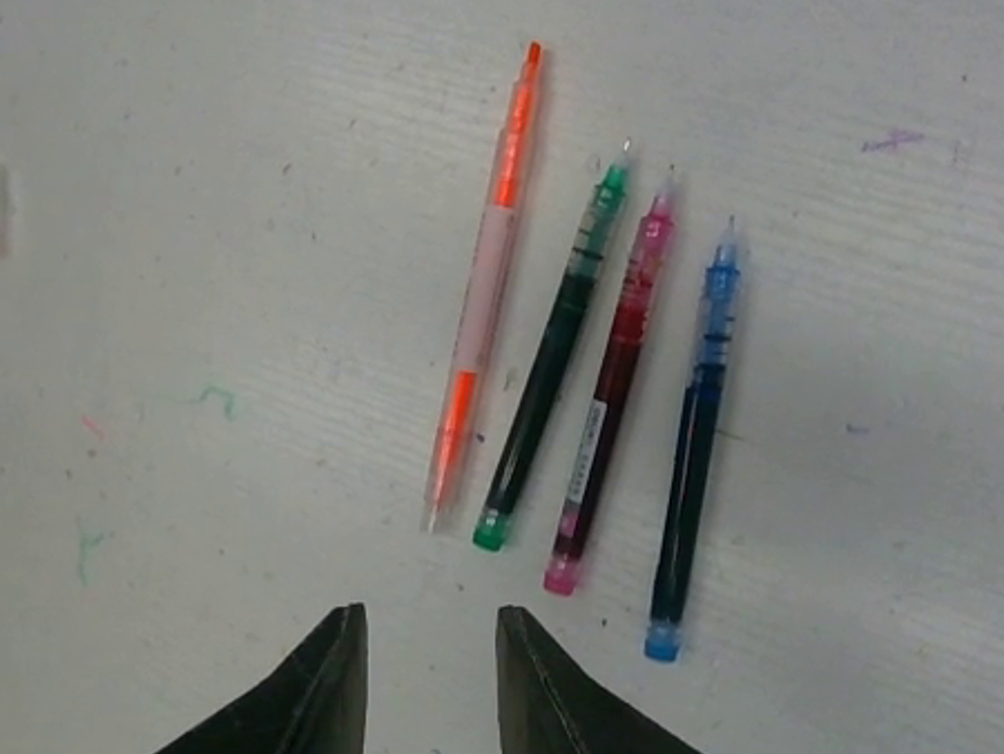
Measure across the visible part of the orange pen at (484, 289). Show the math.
Real span ≈ 14.5 cm
Endpoints: (434, 530), (537, 44)
Apparent span = √((537 − 434)² + (530 − 44)²) = 497 px
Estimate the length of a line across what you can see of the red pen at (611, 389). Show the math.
Real span ≈ 12.2 cm
Endpoints: (556, 591), (671, 172)
Apparent span = √((671 − 556)² + (591 − 172)²) = 434 px
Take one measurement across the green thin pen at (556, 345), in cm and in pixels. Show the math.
Real span ≈ 12.2 cm
Endpoints: (487, 549), (626, 142)
Apparent span = √((626 − 487)² + (549 − 142)²) = 430 px
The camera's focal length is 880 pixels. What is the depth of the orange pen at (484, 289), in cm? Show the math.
Depth = focal length × real span ÷ apparent span = 880 × 14.5 ÷ 497 = 25.7 cm
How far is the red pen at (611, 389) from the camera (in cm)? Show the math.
Depth = focal length × real span ÷ apparent span = 880 × 12.2 ÷ 434 = 24.7 cm
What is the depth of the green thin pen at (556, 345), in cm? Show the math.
Depth = focal length × real span ÷ apparent span = 880 × 12.2 ÷ 430 = 25.0 cm
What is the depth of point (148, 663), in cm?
33.6
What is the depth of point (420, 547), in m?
0.28
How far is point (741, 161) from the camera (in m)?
0.23
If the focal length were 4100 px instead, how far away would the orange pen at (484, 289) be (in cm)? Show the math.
Depth = focal length × real span ÷ apparent span = 4100 × 14.5 ÷ 497 = 119.6 cm
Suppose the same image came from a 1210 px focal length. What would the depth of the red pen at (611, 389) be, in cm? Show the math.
Depth = focal length × real span ÷ apparent span = 1210 × 12.2 ÷ 434 = 34.0 cm
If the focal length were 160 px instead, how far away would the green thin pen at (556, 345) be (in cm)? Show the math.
Depth = focal length × real span ÷ apparent span = 160 × 12.2 ÷ 430 = 4.5 cm
